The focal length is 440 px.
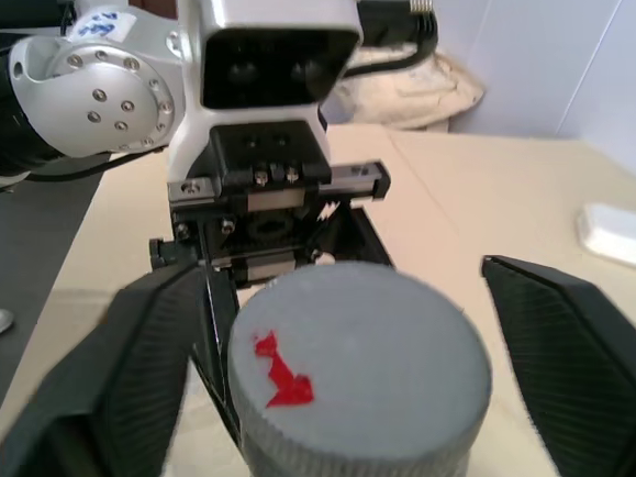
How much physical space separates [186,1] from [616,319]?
0.11 metres

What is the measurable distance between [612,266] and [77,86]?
0.51 meters

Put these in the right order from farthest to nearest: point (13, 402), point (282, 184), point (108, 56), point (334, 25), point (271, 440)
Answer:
point (13, 402)
point (108, 56)
point (282, 184)
point (334, 25)
point (271, 440)

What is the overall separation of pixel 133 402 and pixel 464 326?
62 millimetres

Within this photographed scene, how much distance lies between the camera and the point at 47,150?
21.5 centimetres

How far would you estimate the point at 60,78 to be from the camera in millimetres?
186

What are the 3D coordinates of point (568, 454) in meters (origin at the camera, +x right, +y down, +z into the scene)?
(0.041, 0.036, 0.072)

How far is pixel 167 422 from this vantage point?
0.234ft

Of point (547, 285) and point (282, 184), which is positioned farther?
point (282, 184)

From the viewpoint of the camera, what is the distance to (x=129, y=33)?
0.638 feet

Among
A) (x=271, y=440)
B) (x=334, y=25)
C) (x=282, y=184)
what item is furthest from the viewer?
(x=282, y=184)

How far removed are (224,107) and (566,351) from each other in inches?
4.30

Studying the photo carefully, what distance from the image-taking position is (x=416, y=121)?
1.03 metres

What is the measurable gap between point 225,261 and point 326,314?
0.08 m

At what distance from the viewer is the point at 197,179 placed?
0.14 metres

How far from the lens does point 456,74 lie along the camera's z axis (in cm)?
104.3

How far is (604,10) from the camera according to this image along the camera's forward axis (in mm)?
715

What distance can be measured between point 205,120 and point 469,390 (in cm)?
10.7

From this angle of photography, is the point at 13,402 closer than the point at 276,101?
No

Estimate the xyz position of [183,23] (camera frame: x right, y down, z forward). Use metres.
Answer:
(-0.035, -0.056, 0.111)

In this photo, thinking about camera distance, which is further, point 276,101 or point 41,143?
point 41,143

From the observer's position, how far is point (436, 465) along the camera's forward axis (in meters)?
0.07

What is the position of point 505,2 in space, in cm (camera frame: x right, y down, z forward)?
(39.6, -49.8, 90.8)
